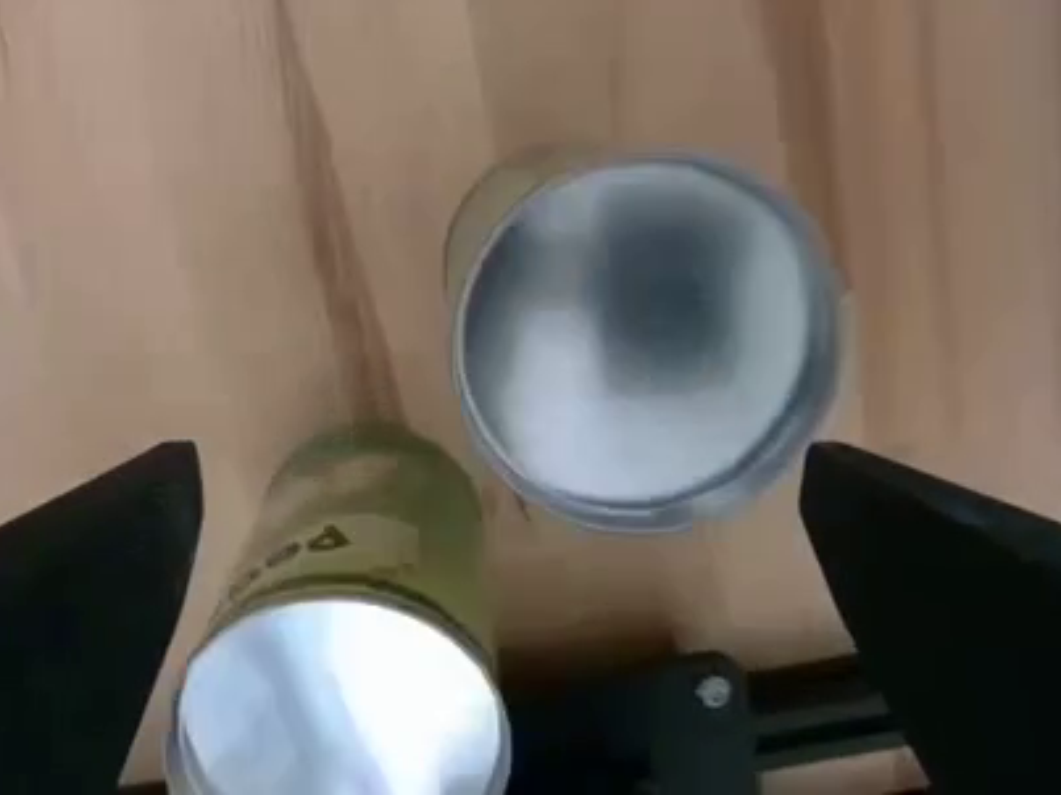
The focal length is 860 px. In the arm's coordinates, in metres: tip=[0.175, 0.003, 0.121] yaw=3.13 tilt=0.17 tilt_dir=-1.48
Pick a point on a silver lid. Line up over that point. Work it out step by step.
Silver lid: pixel (338, 701)
Spot straight below the gripper: (504, 407)
Error right in the image ≈ -0.029 m
Error up in the image ≈ -0.058 m
Image right, in the arm's axes = (cos(yaw), sin(yaw)) = (cos(3.13), sin(3.13)) = (-1.000, 0.012)
Image up, in the arm's axes = (-sin(yaw), cos(yaw)) = (-0.012, -1.000)
Move = error right × image right + error up × image up = -0.029 × (-1.000, 0.012) + (-0.058) × (-0.012, -1.000) = (0.030, 0.058) m
New position = tip + move = (0.175, 0.003) + (0.030, 0.058) = (0.205, 0.061) m
Distance to move = √(0.030² + 0.058²) = 0.065 m
Lined up before moving (within 0.02 m)? 0.065 ≥ 0.02, so no
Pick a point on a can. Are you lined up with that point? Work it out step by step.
Can: pixel (641, 280)
Spot straight below the gripper: (504, 407)
Error right in the image ≈ 0.021 m
Error up in the image ≈ 0.020 m
Image right, in the arm's axes = (cos(yaw), sin(yaw)) = (cos(3.13), sin(3.13)) = (-1.000, 0.012)
Image up, in the arm's axes = (-sin(yaw), cos(yaw)) = (-0.012, -1.000)
Move = error right × image right + error up × image up = 0.021 × (-1.000, 0.012) + 0.020 × (-0.012, -1.000) = (-0.021, -0.020) m
New position = tip + move = (0.175, 0.003) + (-0.021, -0.020) = (0.154, -0.017) m
Distance to move = √((-0.021)² + (-0.020)²) = 0.029 m
Lined up (within 0.02 m)? 0.029 ≥ 0.02, so no
